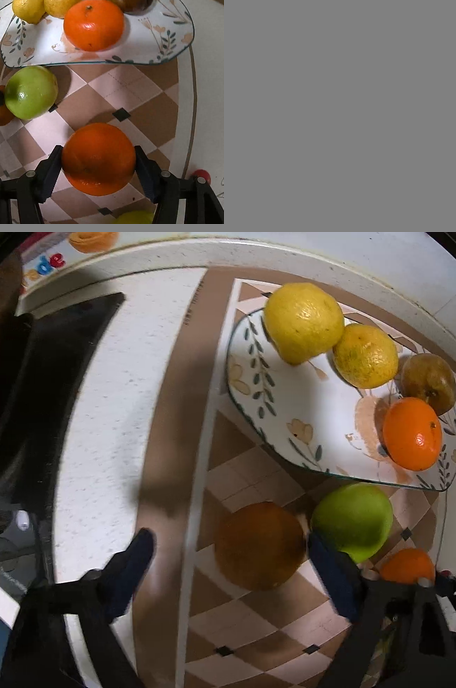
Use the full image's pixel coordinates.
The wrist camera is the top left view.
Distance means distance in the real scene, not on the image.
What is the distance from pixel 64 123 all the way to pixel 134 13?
0.157 m

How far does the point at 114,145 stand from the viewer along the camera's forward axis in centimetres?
8.8

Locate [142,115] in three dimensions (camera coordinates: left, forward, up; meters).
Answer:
(-0.031, 0.132, -0.003)

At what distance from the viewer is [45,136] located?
0.461 feet

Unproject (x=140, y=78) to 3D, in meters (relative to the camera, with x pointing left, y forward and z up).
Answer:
(-0.030, 0.135, 0.035)

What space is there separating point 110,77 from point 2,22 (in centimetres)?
33.2

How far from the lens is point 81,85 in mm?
141

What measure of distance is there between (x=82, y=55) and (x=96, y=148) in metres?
0.094

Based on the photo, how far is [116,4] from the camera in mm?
108

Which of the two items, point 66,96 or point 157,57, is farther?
point 66,96

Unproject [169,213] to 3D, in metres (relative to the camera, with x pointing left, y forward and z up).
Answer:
(-0.028, 0.042, -0.045)

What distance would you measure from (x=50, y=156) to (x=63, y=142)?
5.2cm

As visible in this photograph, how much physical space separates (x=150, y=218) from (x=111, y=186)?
0.224ft

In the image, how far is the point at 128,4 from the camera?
107 mm

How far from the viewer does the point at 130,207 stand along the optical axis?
123 mm

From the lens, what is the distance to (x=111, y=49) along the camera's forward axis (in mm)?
125

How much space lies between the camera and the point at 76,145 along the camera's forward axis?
87 mm

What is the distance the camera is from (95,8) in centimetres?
8.9

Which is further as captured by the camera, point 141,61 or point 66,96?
point 66,96

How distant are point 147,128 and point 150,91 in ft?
0.127
